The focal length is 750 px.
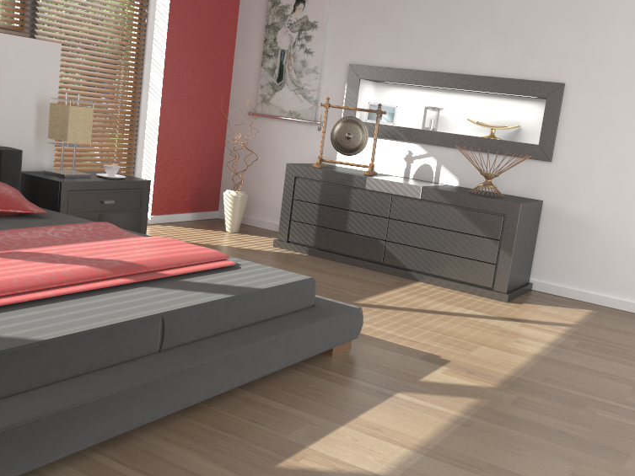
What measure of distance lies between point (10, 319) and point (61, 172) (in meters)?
2.55

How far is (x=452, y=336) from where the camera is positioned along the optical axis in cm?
363

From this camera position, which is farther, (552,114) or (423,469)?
(552,114)

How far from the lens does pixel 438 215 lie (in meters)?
4.71

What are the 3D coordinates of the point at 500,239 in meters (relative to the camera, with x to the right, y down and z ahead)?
(1.12, 0.01, 4.53)

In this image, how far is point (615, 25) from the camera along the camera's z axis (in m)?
4.59

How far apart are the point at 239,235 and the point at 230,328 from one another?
301 centimetres

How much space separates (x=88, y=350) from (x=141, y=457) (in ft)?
1.09

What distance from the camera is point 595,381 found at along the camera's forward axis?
3206 millimetres

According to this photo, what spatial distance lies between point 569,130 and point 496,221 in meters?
0.85

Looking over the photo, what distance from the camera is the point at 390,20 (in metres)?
5.39

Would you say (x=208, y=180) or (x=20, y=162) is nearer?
(x=20, y=162)

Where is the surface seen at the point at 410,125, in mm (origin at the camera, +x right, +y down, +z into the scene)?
(703, -849, 5639)

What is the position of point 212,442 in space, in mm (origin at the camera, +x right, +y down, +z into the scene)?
(-309, 601, 2206)

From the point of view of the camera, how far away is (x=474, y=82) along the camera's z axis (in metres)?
5.08

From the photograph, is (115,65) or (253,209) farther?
(253,209)

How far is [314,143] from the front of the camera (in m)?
5.81

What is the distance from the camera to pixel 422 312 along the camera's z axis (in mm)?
4031

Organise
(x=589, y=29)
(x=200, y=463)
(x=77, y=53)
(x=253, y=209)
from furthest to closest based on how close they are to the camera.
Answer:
1. (x=253, y=209)
2. (x=77, y=53)
3. (x=589, y=29)
4. (x=200, y=463)

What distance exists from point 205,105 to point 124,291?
3617 millimetres

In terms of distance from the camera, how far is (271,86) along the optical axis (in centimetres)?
595

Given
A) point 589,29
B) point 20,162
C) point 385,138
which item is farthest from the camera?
point 385,138

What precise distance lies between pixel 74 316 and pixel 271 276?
98 cm
